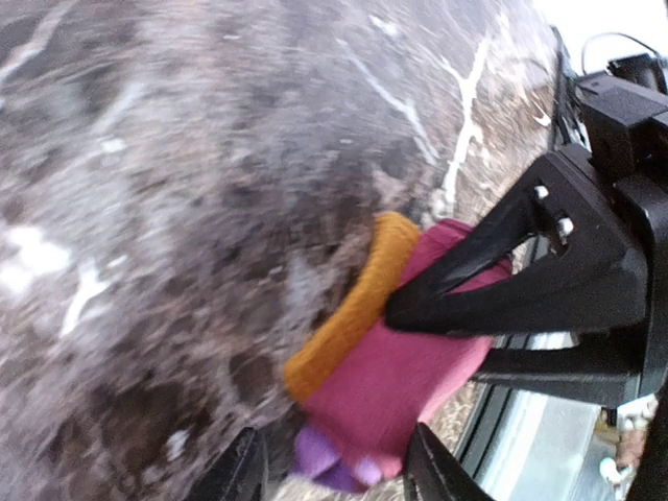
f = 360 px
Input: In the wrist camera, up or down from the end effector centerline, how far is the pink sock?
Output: Up 0.011 metres
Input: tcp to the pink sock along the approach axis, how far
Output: 0.010 metres
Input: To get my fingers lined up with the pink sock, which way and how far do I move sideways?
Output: Right 0.016 metres
